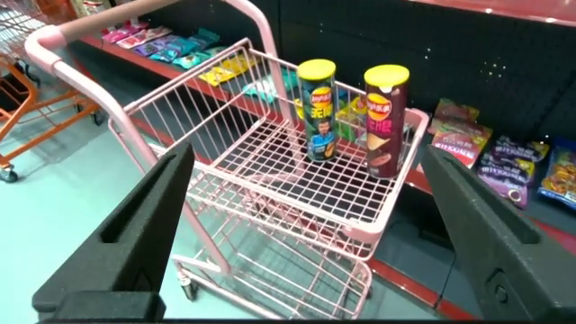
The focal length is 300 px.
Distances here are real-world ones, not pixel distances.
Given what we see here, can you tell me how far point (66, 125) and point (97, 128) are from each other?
0.214 m

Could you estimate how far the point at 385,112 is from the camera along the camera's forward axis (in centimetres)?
48.4

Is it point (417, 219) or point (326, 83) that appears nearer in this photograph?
point (326, 83)

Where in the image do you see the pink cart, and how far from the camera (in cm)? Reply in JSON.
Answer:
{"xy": [80, 31], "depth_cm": 45.9}

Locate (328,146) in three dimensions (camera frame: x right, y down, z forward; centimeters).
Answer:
(8.8, -4.7, 62.0)

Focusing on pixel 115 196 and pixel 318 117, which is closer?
pixel 318 117

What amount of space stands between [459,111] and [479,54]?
0.169 metres

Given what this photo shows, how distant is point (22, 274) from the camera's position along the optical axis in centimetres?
121.8

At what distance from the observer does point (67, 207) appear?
1443 mm

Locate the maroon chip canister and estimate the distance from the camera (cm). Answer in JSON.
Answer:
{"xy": [385, 117], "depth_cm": 49.0}

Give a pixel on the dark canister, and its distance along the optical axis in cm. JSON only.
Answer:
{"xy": [318, 108], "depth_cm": 55.7}

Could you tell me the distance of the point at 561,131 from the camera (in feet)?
2.460

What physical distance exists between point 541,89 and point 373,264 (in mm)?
682

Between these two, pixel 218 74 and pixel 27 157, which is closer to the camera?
pixel 218 74

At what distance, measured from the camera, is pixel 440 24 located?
76.7 centimetres

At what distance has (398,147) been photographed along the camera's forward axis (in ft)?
1.746

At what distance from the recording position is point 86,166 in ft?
5.306

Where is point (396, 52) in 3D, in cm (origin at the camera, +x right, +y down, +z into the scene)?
(33.2, -35.1, 87.6)

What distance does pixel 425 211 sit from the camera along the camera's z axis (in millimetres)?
1080

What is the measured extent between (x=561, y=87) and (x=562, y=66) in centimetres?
5.4
